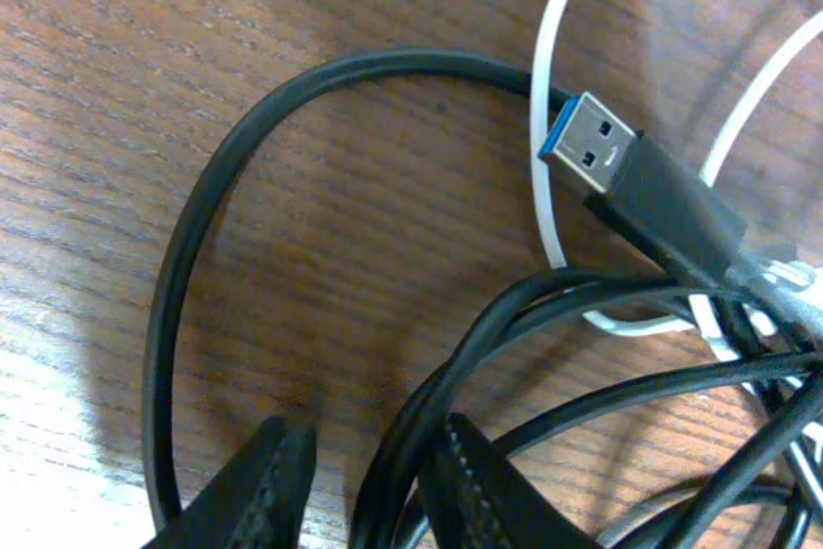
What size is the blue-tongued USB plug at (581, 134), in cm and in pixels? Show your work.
True span ≈ 1.3 cm
Opposite edges: (557, 120), (620, 158)
Span in pixels = √((620 − 557)² + (158 − 120)²) = 74 px
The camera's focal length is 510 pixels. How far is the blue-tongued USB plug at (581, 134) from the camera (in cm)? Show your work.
Distance = focal length × true span / span in pixels = 510 × 1.3 / 74 = 9.0 cm
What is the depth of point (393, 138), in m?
0.094
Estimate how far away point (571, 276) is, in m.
0.098
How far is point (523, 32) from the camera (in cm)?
9.6
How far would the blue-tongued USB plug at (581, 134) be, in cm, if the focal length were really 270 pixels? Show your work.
Distance = focal length × true span / span in pixels = 270 × 1.3 / 74 = 4.7 cm
